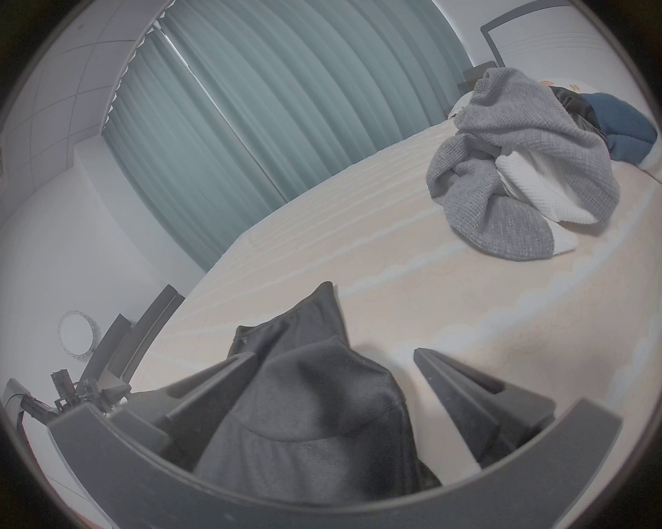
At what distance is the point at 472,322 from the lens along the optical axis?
0.298 feet

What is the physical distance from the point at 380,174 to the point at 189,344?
0.651m

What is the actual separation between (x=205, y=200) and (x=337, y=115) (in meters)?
1.395

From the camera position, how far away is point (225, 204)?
1461 millimetres

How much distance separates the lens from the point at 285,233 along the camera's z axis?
1.693 feet

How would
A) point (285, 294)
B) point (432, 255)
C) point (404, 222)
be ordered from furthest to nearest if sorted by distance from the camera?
point (285, 294) → point (404, 222) → point (432, 255)

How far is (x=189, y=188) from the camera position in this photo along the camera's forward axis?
4.498 feet

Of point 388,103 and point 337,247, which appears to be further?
point 388,103

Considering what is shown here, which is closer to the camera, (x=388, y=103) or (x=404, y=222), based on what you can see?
(x=404, y=222)

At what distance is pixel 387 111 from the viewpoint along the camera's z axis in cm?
90.8

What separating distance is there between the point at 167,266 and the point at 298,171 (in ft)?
6.315

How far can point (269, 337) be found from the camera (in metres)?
0.163

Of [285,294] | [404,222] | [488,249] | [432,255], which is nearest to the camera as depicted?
[488,249]

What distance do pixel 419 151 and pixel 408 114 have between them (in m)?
0.834

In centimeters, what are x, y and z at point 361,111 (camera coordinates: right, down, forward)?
(19.6, -99.5, 92.9)

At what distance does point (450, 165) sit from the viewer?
0.560ft

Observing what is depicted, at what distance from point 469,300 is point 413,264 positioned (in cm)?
6.1

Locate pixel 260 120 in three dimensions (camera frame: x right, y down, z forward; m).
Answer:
(-0.504, -1.022, 1.005)

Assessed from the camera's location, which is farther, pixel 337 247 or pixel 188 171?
pixel 188 171

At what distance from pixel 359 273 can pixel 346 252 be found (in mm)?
57

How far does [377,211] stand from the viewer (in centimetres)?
27.9

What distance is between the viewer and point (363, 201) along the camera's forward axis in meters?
0.351

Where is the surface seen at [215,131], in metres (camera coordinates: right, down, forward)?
(-0.906, -1.046, 1.044)
